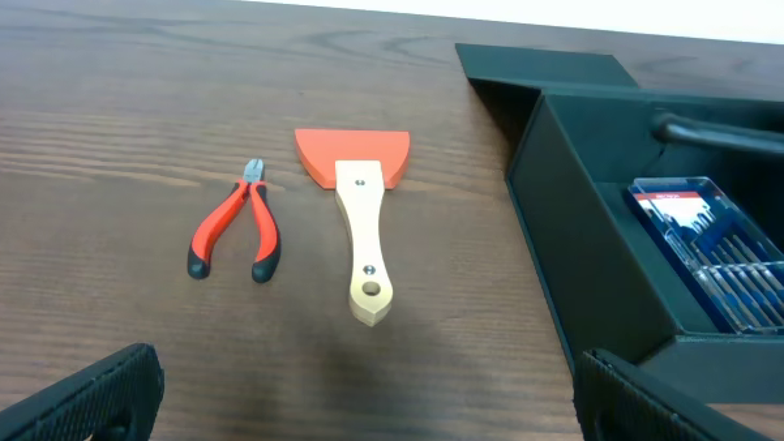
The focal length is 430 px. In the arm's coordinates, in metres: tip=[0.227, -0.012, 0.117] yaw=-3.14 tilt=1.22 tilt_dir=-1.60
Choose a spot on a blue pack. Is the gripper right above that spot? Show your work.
Blue pack: pixel (712, 252)
Where the gripper would land: below the image
Offset right in the image ≈ 0.247 m
Offset up in the image ≈ 0.145 m
Image right, in the arm's axes = (cos(yaw), sin(yaw)) = (cos(-3.14), sin(-3.14)) = (-1.000, -0.002)
Image up, in the arm's axes = (-sin(yaw), cos(yaw)) = (0.002, -1.000)
Move = offset right * image right + offset up * image up = 0.247 * (-1.000, -0.002) + 0.145 * (0.002, -1.000) = (-0.247, -0.145) m
New position = tip + move = (0.227, -0.012) + (-0.247, -0.145) = (-0.020, -0.157) m
Distance to move = sqrt((-0.247)^2 + (-0.145)^2) = 0.286 m
Lined up (within 0.02 m)? 0.286 >= 0.02, so no
